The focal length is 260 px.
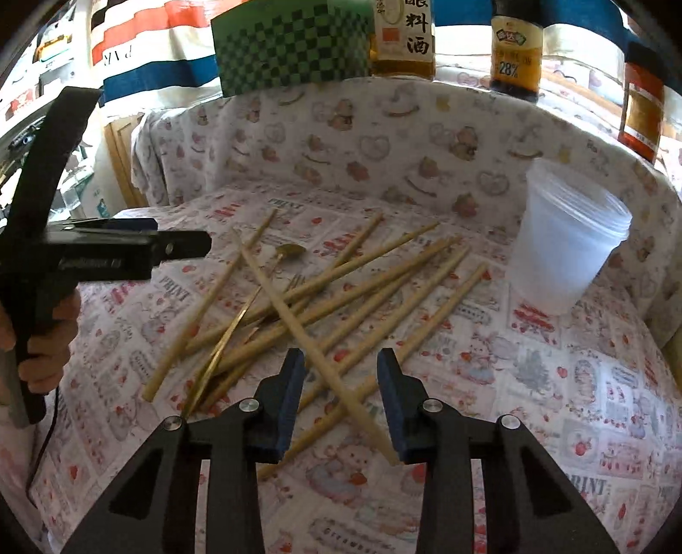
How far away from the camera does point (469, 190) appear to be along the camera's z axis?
0.248m

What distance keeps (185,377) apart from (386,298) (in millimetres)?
152

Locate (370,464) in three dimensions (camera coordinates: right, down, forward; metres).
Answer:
(0.015, 0.093, 0.107)

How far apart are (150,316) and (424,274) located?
23.7 cm

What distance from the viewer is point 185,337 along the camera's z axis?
0.163m

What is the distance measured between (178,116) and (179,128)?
0.085 ft

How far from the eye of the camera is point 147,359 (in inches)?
5.96

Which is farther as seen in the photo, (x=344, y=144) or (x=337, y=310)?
(x=344, y=144)

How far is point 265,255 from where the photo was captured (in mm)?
234

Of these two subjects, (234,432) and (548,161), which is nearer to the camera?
(234,432)

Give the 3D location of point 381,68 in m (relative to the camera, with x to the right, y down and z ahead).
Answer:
(0.043, -0.223, 0.214)

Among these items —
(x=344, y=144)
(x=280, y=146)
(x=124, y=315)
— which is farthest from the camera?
(x=280, y=146)

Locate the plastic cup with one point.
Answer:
(568, 237)

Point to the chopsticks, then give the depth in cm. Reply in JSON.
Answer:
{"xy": [342, 297], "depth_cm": 18.8}

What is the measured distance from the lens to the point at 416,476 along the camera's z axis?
99 millimetres

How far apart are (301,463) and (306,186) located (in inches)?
12.73

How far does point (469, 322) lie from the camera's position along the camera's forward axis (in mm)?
169

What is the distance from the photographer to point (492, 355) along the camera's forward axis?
148mm

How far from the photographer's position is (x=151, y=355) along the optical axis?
6.06 inches
